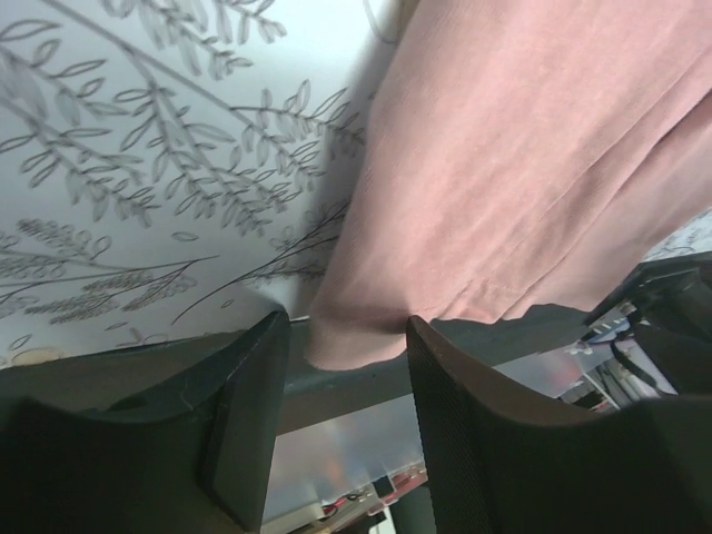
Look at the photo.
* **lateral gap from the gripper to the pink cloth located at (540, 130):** Right 5.5 cm.
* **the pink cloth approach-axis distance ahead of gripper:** 2.5 cm.
